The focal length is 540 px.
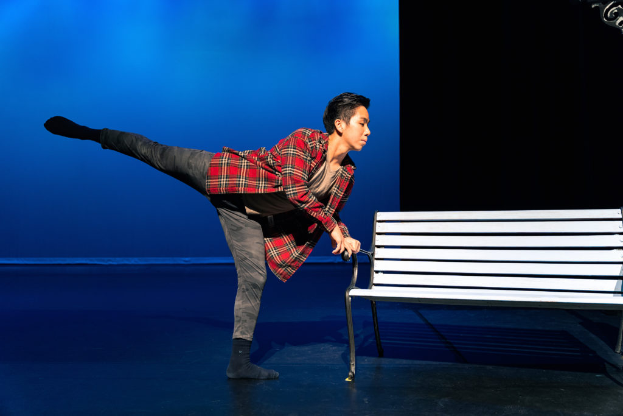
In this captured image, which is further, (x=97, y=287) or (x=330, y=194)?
(x=97, y=287)

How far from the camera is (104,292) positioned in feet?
16.4

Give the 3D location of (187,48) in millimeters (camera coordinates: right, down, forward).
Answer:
(-1793, -2309, 7848)

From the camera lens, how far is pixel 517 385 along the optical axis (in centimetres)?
212

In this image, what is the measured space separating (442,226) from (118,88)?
20.8 feet

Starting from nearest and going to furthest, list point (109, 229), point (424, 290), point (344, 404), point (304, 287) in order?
point (344, 404)
point (424, 290)
point (304, 287)
point (109, 229)

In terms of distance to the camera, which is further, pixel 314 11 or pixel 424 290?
pixel 314 11

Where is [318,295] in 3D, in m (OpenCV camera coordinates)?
(0.06, 0.76, 4.70)

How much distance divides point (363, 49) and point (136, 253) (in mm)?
4362

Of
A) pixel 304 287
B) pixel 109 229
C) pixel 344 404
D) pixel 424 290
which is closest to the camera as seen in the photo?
pixel 344 404

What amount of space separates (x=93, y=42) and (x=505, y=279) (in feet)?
23.5

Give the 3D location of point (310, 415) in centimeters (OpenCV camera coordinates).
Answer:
(0, 69, 180)

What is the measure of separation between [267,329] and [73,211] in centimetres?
539

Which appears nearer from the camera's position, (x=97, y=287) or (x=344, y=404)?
(x=344, y=404)

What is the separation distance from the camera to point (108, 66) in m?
7.77

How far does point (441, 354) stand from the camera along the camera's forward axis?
2.64 meters

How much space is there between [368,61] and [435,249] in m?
5.52

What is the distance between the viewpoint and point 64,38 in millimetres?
7805

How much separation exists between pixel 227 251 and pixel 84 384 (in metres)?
5.65

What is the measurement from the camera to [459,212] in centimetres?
272

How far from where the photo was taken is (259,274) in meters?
2.30

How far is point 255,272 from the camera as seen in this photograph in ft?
7.52

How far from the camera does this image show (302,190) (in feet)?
6.89
